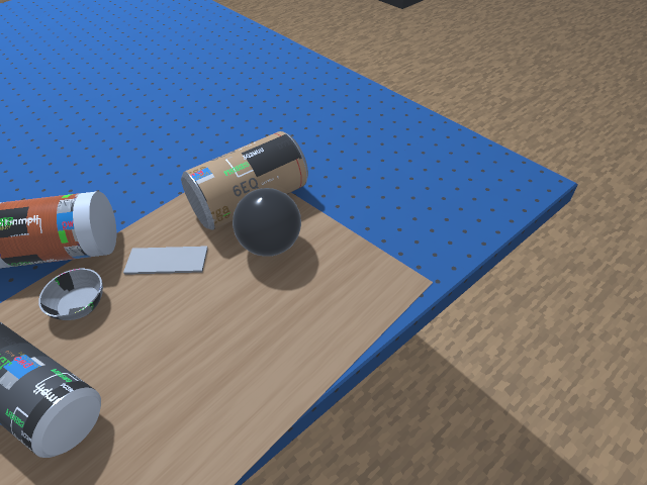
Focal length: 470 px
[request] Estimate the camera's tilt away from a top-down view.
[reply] 43 degrees
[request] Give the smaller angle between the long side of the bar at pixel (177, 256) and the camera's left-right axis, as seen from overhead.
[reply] 0 degrees
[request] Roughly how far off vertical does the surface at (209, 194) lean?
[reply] 43 degrees
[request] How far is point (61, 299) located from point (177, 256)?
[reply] 11.3 centimeters
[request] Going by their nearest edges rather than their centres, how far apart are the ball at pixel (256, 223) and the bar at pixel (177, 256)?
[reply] 3.9 centimeters
